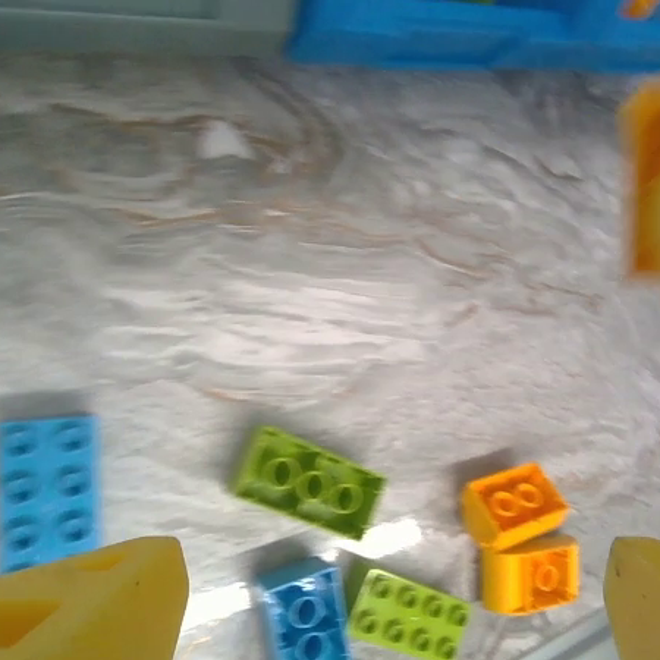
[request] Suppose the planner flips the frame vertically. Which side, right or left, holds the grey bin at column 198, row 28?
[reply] left
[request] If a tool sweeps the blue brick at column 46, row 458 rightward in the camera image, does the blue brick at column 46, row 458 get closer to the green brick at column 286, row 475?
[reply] yes
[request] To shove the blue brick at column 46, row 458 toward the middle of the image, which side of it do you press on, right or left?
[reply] left
